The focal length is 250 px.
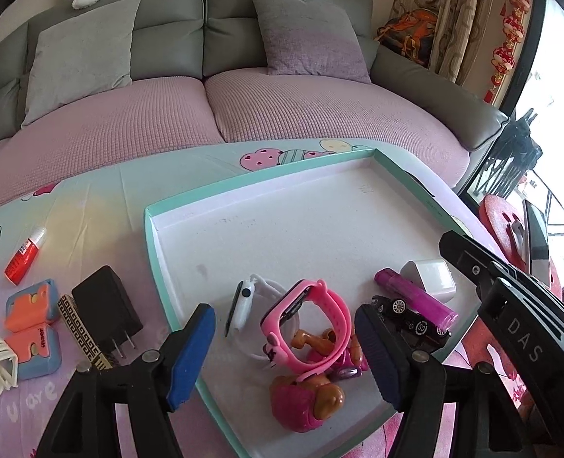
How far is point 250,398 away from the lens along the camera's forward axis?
0.431 feet

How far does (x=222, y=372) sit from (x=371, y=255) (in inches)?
6.48

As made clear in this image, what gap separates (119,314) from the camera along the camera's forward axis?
134 mm

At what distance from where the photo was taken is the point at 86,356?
4.44 inches

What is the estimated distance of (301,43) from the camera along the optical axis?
2.008ft

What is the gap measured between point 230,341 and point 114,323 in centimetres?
8.5

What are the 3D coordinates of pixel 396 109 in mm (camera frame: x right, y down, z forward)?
(327, -350, 590)

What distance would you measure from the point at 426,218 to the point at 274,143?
23.2 centimetres

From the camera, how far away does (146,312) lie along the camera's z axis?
0.526 feet

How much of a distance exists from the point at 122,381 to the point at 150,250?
0.119 meters

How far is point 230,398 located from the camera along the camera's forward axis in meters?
0.130

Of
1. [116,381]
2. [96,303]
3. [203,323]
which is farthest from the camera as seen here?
[96,303]

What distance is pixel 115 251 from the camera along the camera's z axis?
0.189m

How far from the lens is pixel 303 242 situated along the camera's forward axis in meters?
0.221

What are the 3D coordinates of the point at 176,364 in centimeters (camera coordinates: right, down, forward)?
(-3.6, 4.5, 6.8)

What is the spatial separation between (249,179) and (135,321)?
163 mm

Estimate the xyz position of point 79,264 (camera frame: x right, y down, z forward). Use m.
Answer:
(-0.193, 0.029, 0.172)

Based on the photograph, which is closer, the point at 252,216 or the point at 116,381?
the point at 116,381

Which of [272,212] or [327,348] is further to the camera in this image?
[272,212]

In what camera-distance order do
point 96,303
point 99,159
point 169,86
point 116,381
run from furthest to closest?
point 169,86 → point 99,159 → point 96,303 → point 116,381

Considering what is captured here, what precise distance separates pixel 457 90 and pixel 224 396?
1.102m

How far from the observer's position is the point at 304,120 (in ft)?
1.424

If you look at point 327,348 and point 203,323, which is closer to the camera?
point 203,323
